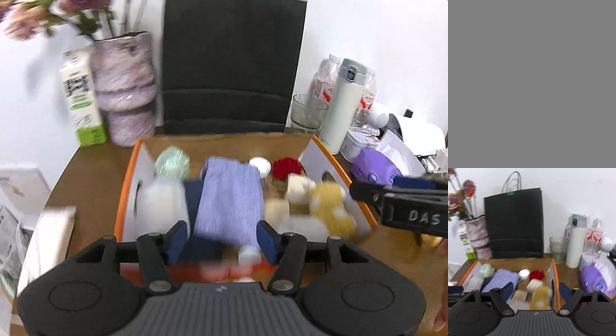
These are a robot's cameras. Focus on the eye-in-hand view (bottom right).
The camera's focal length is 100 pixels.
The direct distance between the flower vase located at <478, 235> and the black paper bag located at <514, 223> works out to 20cm.
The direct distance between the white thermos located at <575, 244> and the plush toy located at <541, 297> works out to 24cm.
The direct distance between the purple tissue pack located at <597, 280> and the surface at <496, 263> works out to 38cm.
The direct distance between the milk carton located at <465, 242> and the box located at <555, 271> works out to 51cm.
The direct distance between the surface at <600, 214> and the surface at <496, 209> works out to 48cm.
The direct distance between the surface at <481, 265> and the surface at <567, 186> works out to 52cm.
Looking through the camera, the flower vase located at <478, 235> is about 41cm away.
